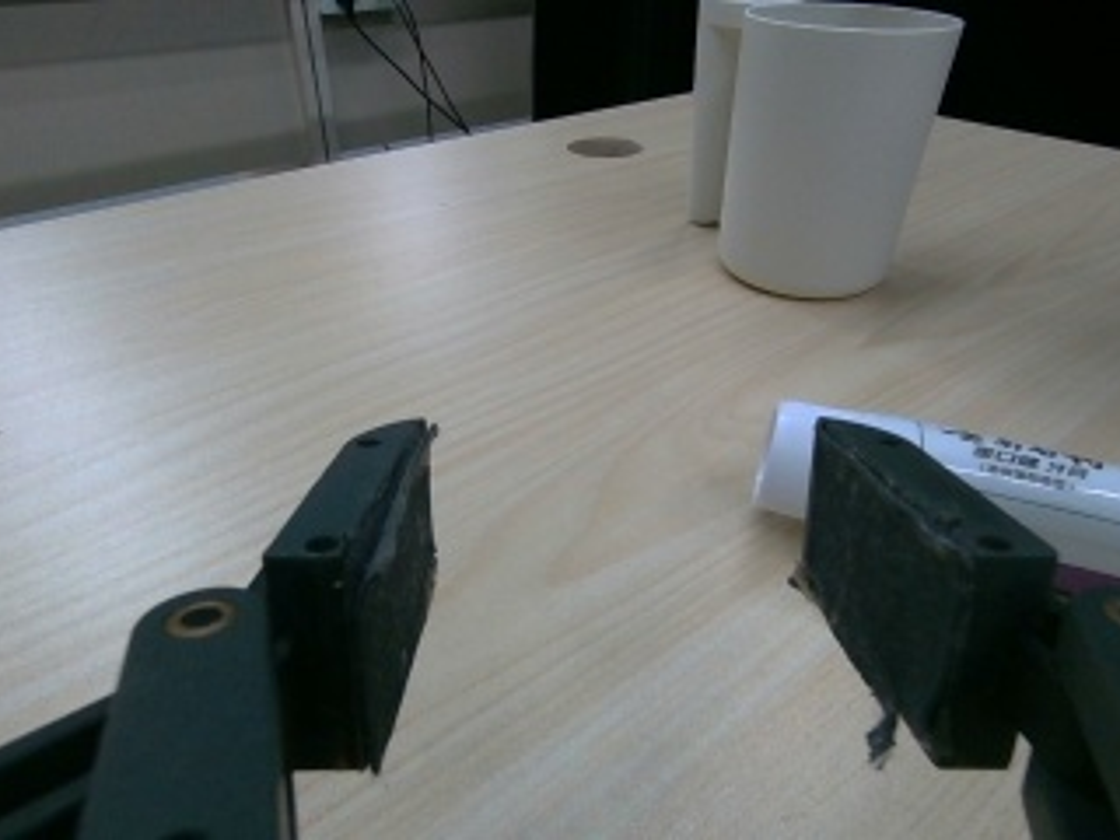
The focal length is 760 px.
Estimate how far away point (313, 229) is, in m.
0.363
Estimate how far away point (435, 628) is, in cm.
16.5
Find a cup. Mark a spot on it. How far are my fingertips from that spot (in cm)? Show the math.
Where the fingertips would meet: at (624, 470), depth ≈ 11.4 cm
Cup: at (845, 61), depth ≈ 24.4 cm
Ahead = object depth - fingertip depth = 24.4 - 11.4 = 13.0 cm
Right of the fingertips ≈ 8.3 cm
Down from the fingertips ≈ -12.3 cm
Straight-line distance = √(ahead² + right² + down²) = √(13.0² + 8.3² + (-12.3)²) = 19.7 cm
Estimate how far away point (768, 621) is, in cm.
16.7
